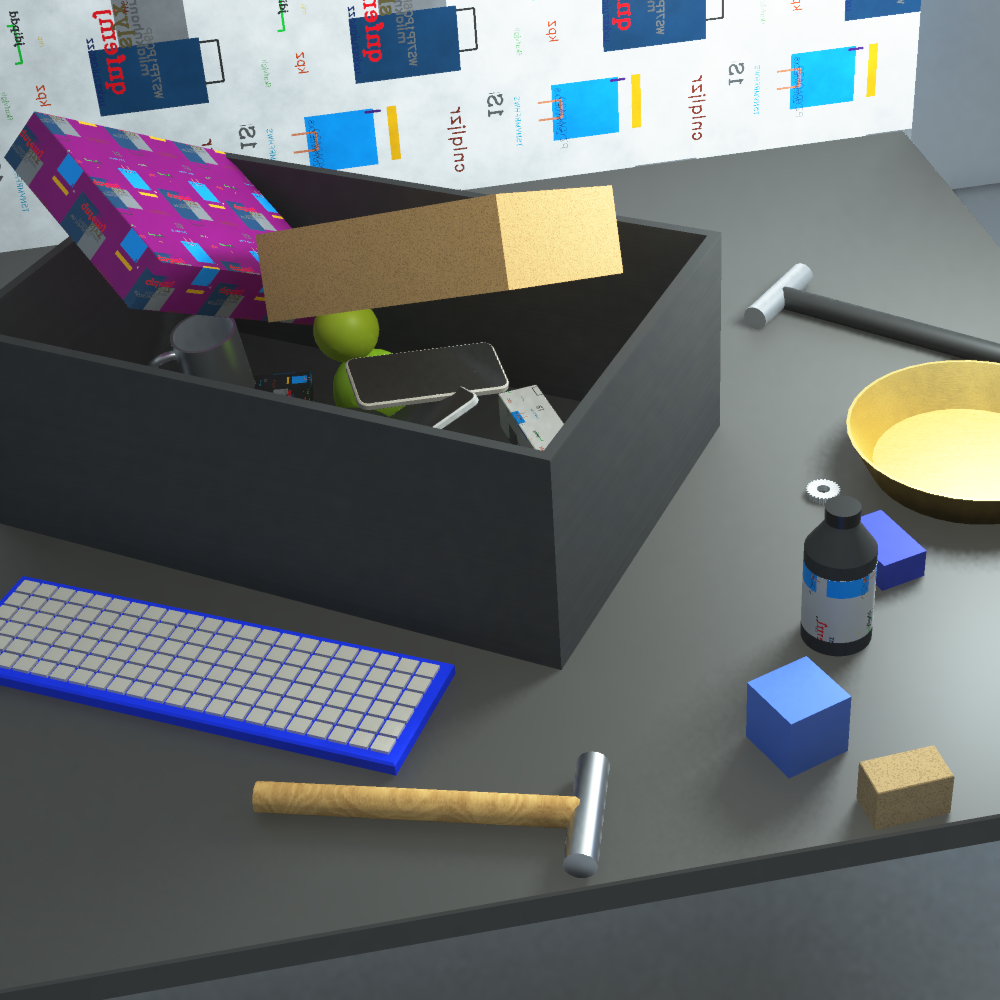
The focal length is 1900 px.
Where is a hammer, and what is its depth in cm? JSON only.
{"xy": [463, 807], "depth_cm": 147.7}
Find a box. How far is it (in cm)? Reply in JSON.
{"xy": [905, 787], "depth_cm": 144.0}
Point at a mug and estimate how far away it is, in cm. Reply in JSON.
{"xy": [209, 350], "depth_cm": 189.6}
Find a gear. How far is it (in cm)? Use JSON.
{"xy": [822, 486], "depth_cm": 181.7}
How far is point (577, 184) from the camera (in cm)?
237.2
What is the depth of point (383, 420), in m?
1.565
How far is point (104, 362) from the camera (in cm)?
166.6
